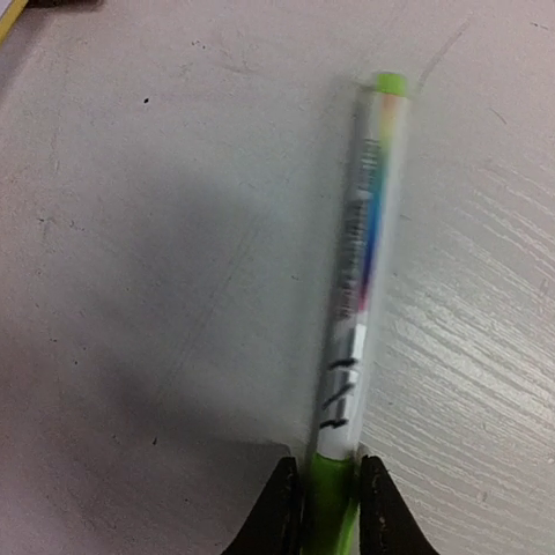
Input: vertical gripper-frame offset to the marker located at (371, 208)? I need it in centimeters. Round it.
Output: About 6 centimetres up.
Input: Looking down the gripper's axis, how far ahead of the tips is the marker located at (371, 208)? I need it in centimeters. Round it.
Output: 4 centimetres.
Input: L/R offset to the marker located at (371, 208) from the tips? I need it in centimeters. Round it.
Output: About 1 centimetre right, I think.
